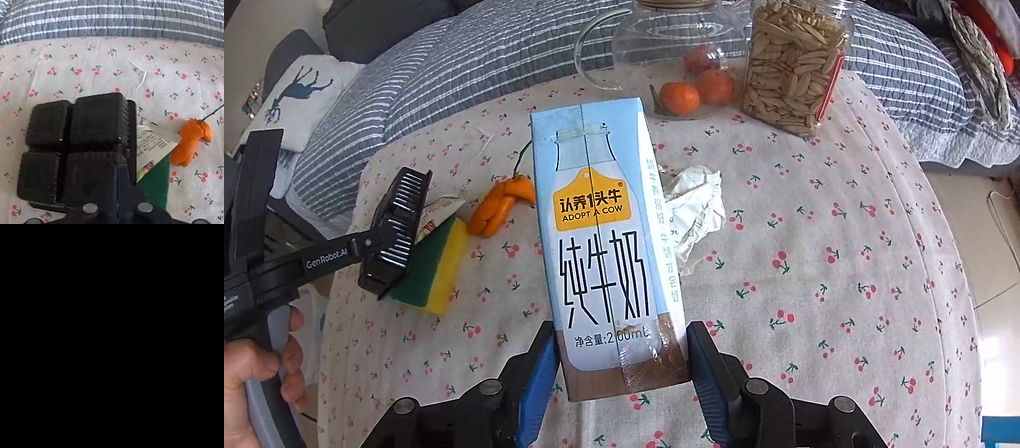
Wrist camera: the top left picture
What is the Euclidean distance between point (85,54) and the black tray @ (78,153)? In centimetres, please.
17.4
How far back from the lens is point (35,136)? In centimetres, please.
15.9
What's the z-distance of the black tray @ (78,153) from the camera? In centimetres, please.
13.8
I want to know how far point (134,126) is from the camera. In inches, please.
6.2
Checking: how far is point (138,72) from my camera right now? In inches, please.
10.1
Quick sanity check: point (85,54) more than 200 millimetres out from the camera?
yes
